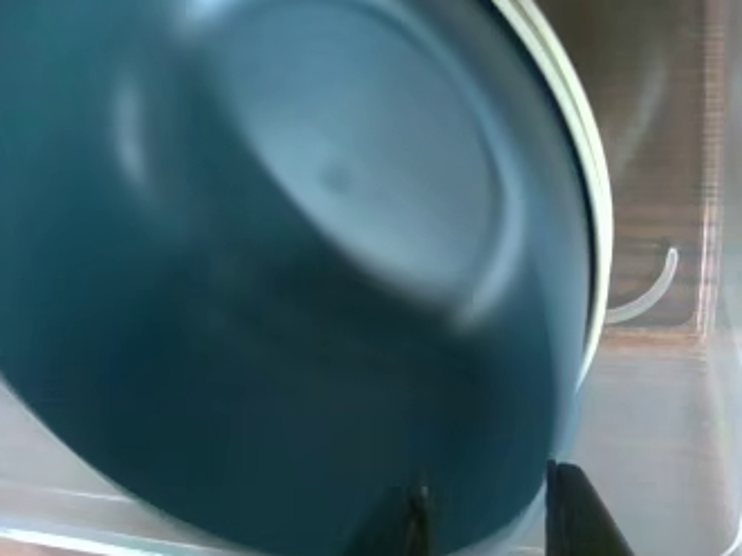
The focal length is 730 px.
1. For this frame, decide whether the end effector is aligned with the blue bowl near <220, 135> to within 4 cm.
(1) No
(2) Yes
1
2. Estimate how much forward motion is left before the fingertips draw even with the blue bowl near <220, 135>.
(1) 7.7 cm
(2) 12.3 cm
(3) 19.6 cm
2
